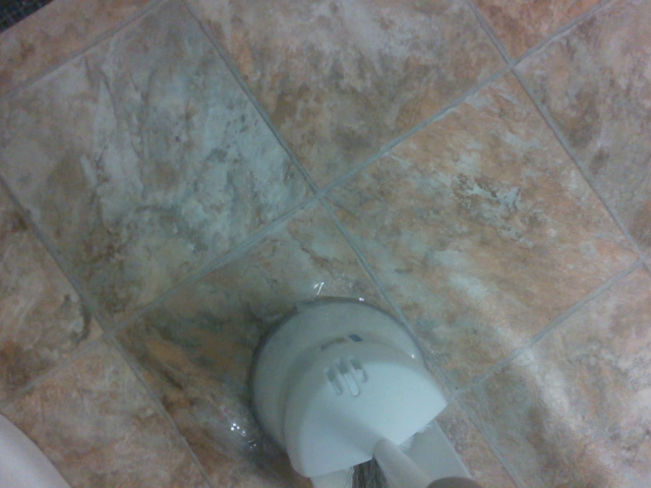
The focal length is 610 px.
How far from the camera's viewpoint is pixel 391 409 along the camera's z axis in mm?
319

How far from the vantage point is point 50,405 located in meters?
0.473

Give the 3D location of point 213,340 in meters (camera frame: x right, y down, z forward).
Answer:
(-0.090, 0.079, 0.485)

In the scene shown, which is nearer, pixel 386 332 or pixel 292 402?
pixel 292 402

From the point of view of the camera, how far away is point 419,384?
0.334m

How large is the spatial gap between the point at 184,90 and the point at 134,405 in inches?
9.76

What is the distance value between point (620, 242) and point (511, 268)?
9.6 cm

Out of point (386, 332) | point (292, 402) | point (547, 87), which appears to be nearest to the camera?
point (292, 402)

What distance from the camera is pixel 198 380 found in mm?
483

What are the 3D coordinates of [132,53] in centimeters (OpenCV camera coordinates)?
(-15.2, -14.5, 48.5)

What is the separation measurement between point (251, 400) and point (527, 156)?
299 mm

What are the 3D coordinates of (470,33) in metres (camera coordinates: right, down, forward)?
(0.117, -0.170, 0.510)

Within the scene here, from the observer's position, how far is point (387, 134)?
50.1cm

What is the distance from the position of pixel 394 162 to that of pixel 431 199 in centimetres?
4.3

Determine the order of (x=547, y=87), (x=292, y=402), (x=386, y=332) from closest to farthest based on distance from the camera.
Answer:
(x=292, y=402) → (x=386, y=332) → (x=547, y=87)

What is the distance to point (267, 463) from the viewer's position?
48.6cm

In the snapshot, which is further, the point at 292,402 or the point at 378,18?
the point at 378,18

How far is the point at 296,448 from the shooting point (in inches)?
12.94

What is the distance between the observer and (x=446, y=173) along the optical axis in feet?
1.656

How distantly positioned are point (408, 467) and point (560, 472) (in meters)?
0.291

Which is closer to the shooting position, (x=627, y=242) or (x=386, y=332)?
(x=386, y=332)

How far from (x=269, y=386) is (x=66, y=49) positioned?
0.301m

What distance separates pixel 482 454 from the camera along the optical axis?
19.69 inches
